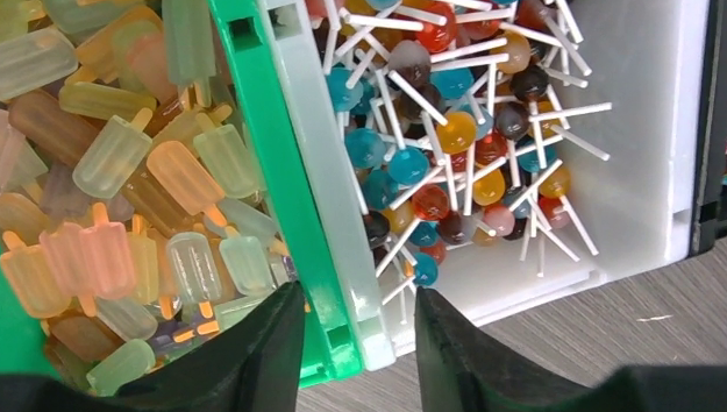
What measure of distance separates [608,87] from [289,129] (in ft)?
0.375

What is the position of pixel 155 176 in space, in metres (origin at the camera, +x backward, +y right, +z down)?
(-0.172, -0.071, -0.010)

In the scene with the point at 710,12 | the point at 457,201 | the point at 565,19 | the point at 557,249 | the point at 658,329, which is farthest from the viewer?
the point at 658,329

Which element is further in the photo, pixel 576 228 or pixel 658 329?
pixel 658 329

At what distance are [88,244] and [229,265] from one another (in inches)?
1.91

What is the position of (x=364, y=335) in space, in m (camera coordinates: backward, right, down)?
(-0.153, 0.000, 0.040)

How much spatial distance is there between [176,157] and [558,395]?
0.470ft

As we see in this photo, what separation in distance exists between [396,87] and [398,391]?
17.0 cm

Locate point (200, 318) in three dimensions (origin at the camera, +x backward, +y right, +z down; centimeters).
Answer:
(-19.7, -6.4, 4.4)

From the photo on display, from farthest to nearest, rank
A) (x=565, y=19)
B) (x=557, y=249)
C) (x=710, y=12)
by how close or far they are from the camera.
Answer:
1. (x=557, y=249)
2. (x=565, y=19)
3. (x=710, y=12)

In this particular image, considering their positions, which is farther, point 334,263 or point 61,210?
point 61,210

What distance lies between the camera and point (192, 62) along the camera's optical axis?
0.512 ft

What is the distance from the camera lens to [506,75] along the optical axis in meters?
0.191

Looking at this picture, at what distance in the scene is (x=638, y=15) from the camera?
15.3cm

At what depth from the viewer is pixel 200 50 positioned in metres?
0.156

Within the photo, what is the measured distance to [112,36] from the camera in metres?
0.153

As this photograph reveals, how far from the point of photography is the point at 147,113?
0.539ft

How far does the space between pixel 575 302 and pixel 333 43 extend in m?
0.201

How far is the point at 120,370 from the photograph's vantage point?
0.635 feet

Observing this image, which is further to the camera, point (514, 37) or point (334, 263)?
point (514, 37)

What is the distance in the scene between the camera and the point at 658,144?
0.161m

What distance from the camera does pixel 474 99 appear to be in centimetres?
17.9

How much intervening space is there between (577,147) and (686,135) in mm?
45
